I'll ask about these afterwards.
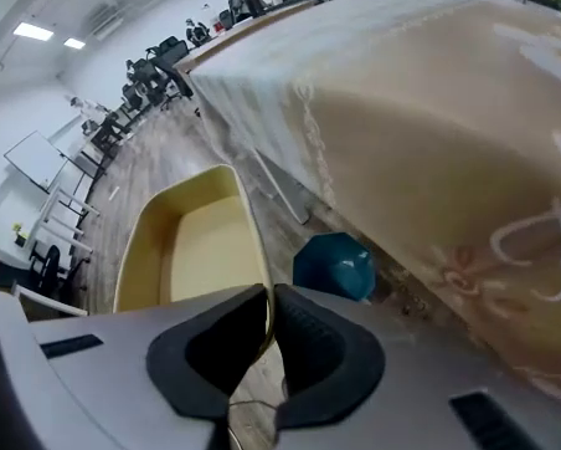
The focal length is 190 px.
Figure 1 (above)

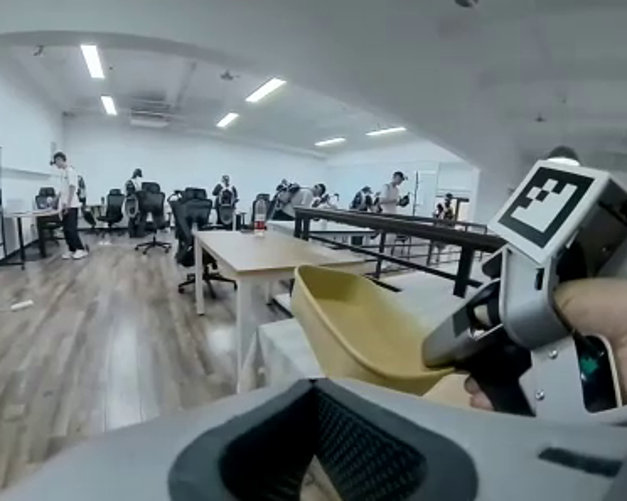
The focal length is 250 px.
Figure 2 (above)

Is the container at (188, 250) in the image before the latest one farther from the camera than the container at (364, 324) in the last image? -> No.
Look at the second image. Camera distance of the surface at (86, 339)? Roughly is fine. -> 149 centimeters.
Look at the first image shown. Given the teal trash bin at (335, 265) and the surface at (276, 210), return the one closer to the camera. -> The teal trash bin at (335, 265).
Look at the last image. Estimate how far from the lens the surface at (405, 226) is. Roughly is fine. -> 144 centimeters.
